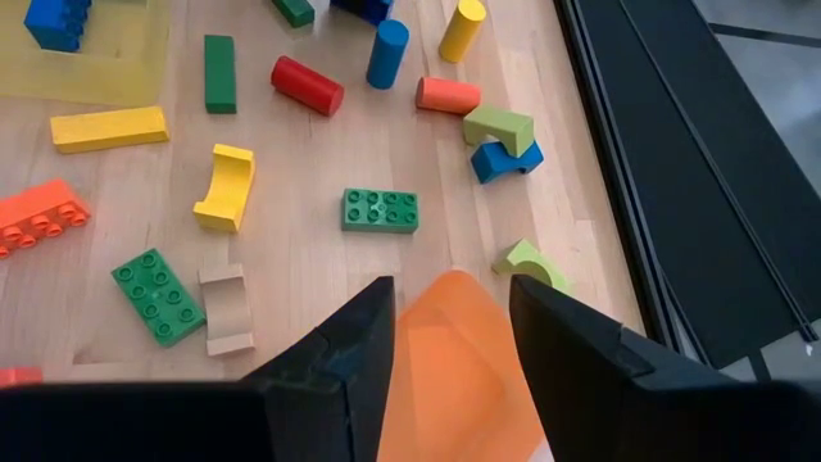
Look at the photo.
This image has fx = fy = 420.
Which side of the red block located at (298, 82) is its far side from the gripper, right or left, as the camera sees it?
left
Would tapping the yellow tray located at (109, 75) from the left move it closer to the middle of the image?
yes
